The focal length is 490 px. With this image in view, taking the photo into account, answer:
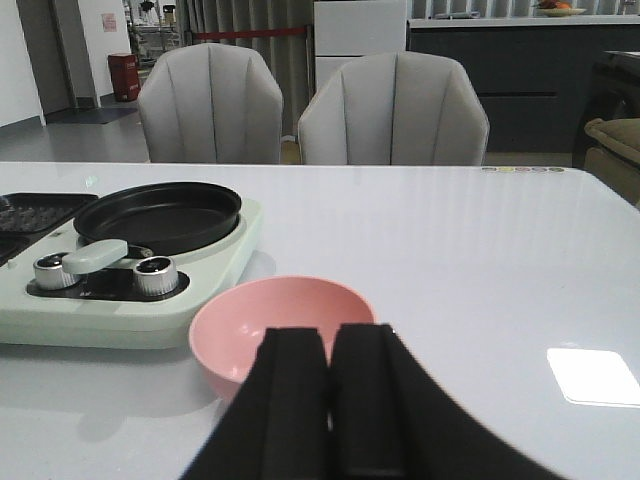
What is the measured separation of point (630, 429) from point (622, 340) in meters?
0.107

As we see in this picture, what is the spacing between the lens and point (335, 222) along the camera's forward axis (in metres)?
0.665

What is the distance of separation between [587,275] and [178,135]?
149.2 cm

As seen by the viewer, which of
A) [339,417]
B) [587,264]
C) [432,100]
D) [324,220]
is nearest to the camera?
[339,417]

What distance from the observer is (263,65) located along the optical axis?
173.4 centimetres

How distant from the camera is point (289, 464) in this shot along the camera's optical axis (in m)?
0.071

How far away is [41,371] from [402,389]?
404 millimetres

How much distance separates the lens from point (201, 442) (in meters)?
0.330

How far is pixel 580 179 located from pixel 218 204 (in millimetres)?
586

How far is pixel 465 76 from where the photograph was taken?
124.8cm

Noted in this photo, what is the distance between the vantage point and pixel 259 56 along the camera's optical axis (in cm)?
175.8

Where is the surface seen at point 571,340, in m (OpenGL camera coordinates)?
(0.214, -0.094, -0.419)

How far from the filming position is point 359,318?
14.72 inches

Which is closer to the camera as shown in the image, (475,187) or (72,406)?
(72,406)

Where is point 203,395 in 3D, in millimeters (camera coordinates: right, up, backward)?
(-85, -125, -369)

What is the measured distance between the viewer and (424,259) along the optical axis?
559 mm

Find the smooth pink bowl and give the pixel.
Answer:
(270,321)
